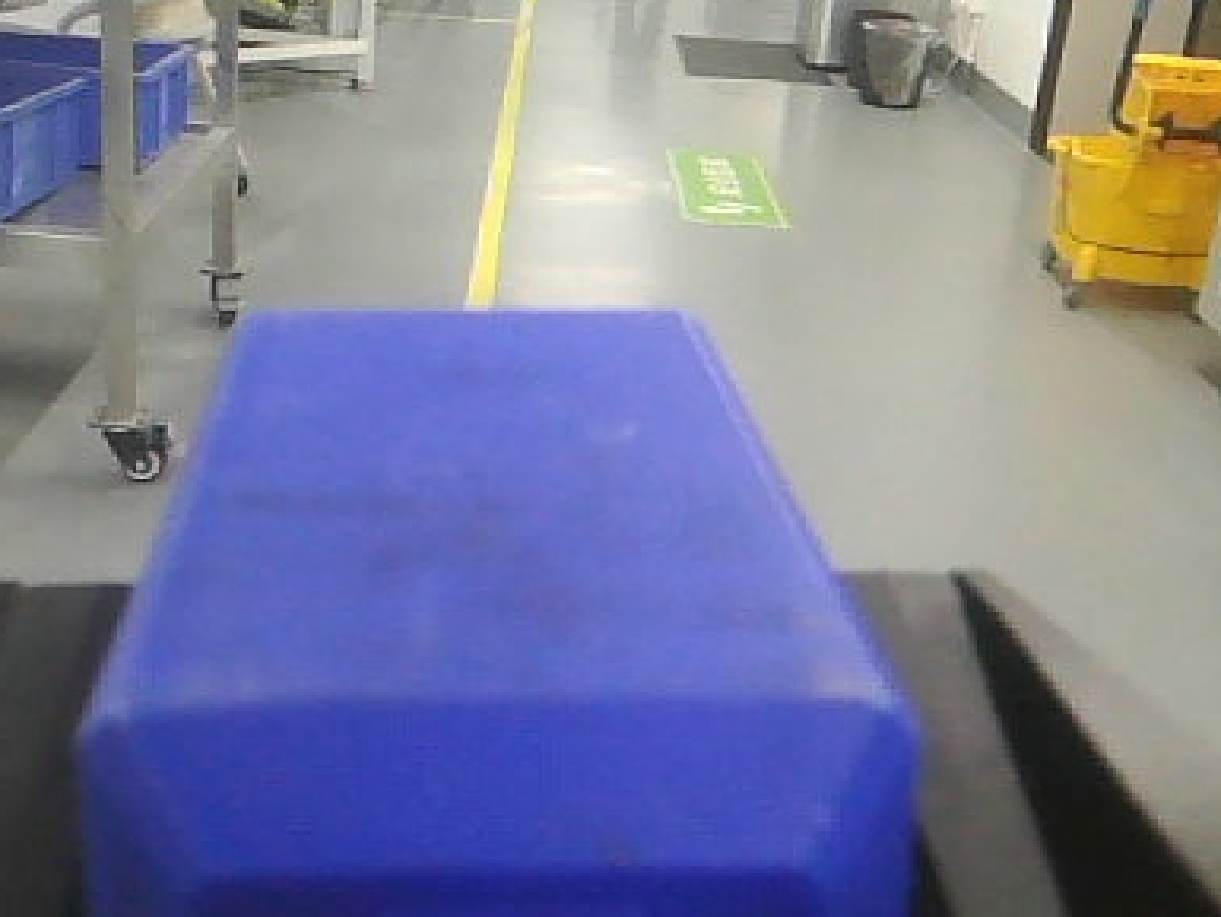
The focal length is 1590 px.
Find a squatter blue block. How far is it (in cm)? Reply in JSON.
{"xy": [505, 693], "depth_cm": 7.5}
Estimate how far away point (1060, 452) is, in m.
2.569
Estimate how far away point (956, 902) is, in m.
0.080
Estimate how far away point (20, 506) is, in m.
2.200
